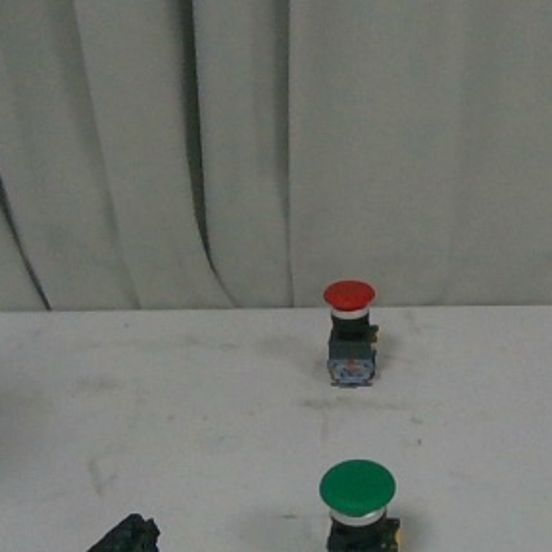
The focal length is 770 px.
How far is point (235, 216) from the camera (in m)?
0.638
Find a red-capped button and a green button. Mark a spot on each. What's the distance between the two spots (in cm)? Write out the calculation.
Red-capped button: at (351, 297), depth ≈ 56.4 cm
Green button: at (356, 489), depth ≈ 38.3 cm
Difference across the image ≈ 10.8 cm
Depth difference = 56.4 − 38.3 = 18.1 cm
Total distance = √(difference across the image² + depth difference²) = √(10.8² + 18.1²) = 21.1 cm
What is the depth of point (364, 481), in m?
0.387
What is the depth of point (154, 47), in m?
0.548
